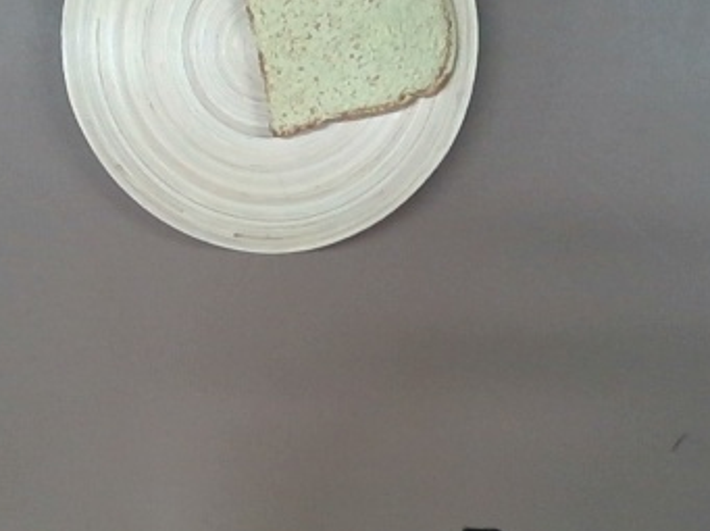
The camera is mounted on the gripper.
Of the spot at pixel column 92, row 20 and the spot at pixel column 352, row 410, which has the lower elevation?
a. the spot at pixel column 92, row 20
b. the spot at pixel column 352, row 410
b.
